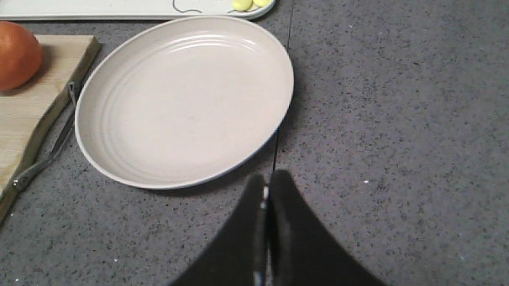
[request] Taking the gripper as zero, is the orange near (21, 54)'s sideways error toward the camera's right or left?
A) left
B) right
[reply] A) left
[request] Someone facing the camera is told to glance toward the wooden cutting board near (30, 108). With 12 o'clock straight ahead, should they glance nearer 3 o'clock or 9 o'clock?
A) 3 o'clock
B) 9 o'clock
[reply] A) 3 o'clock
